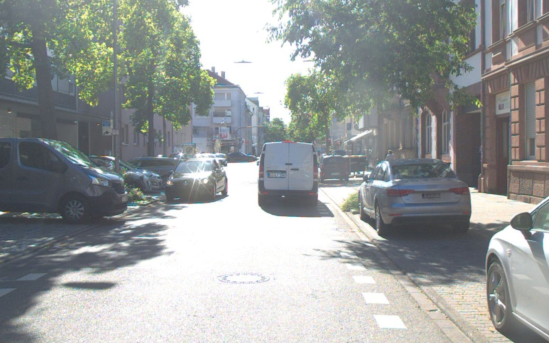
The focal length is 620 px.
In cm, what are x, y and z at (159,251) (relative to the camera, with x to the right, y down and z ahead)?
(-189, 125, 1013)

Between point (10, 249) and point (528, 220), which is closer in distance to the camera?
point (528, 220)

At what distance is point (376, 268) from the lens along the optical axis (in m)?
8.68

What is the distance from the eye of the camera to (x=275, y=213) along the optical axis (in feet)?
53.1

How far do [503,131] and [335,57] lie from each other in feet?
30.1

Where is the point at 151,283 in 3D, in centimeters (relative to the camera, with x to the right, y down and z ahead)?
(-148, 129, 746)

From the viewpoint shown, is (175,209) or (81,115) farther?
(81,115)

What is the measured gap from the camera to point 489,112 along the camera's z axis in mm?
22471

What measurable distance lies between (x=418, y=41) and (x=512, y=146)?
783 cm

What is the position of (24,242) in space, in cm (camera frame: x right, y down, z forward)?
(-461, 125, 1139)

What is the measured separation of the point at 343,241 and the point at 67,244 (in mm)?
5065

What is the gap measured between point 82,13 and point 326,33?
387 inches

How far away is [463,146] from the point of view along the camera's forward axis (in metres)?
26.8

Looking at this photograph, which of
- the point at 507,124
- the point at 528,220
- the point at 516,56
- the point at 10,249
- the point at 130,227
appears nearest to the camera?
the point at 528,220

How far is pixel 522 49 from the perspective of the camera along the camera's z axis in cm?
1882

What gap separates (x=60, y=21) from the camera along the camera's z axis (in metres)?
19.3

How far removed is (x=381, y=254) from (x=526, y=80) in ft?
37.5

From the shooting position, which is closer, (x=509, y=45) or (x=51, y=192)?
(x=51, y=192)

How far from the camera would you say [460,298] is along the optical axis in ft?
22.3

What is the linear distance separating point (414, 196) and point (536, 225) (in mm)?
6655

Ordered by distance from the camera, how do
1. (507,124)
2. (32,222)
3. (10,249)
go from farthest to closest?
1. (507,124)
2. (32,222)
3. (10,249)

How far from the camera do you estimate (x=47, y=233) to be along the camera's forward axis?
12.8 m

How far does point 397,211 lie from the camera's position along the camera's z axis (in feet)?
37.6
